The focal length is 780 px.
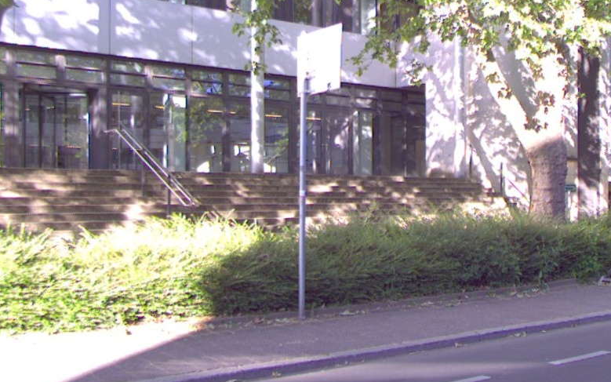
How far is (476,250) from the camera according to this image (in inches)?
473

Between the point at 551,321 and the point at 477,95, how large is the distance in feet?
52.3

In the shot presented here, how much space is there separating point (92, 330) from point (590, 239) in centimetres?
897

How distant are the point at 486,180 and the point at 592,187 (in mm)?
4781

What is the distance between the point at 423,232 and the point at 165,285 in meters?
4.34

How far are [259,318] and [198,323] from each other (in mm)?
797

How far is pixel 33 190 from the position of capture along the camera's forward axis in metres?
15.9

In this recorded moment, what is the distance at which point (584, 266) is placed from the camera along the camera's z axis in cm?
1355

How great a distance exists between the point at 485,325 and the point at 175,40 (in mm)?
16101

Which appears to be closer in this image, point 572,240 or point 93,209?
point 572,240

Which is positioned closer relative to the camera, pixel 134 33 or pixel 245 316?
pixel 245 316

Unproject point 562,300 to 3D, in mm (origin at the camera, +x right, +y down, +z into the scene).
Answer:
(3863, 1577, 11394)

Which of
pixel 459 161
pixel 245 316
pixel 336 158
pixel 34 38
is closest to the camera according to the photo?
pixel 245 316

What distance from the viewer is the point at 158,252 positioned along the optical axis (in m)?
9.47

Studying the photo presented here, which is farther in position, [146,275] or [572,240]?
[572,240]

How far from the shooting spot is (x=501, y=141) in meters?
24.6

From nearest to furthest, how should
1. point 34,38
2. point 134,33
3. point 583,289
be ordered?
point 583,289
point 34,38
point 134,33

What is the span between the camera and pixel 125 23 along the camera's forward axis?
22319 mm

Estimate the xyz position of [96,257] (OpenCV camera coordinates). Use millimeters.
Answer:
(-2383, 739, 9181)

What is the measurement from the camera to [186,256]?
31.8 ft

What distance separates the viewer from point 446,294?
11.5m

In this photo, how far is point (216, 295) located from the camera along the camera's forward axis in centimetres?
953

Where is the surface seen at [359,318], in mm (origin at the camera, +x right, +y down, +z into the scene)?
(694, 1551, 9755)
